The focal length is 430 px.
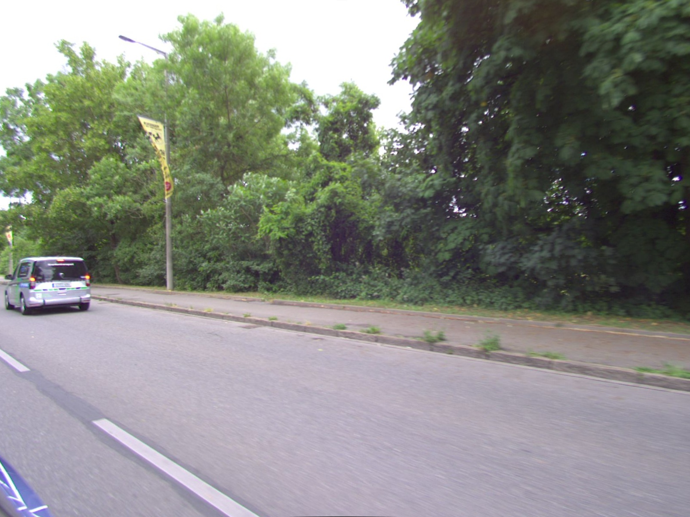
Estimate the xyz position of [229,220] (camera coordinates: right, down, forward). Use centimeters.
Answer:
(-444, -143, 1657)

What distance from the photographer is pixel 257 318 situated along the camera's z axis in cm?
1077

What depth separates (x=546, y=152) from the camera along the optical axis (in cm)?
796

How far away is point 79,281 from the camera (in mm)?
12815

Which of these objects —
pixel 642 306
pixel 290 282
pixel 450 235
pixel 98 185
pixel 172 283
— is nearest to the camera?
pixel 642 306

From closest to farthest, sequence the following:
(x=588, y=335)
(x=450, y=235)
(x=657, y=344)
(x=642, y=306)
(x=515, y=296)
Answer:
(x=657, y=344) → (x=588, y=335) → (x=642, y=306) → (x=515, y=296) → (x=450, y=235)

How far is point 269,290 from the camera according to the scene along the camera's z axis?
666 inches

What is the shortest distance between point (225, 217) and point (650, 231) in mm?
13616

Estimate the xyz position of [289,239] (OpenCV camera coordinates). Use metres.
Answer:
(-1.87, -0.61, 14.41)

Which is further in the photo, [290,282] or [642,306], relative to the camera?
[290,282]

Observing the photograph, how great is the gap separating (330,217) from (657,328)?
363 inches

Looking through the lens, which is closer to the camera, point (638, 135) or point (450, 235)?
point (638, 135)

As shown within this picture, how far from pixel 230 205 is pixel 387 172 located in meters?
8.49

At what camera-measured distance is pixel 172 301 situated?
15.2m

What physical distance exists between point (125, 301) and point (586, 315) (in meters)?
15.5

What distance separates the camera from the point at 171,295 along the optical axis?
17649 mm

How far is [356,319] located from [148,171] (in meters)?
17.5

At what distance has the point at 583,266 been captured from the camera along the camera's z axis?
870 cm

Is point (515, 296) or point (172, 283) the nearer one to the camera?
point (515, 296)

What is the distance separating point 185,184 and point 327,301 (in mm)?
12714

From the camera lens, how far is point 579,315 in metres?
8.99

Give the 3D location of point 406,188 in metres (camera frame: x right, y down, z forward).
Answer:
(1.69, -1.85, 11.76)

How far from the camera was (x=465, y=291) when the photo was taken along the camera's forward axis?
11.4m
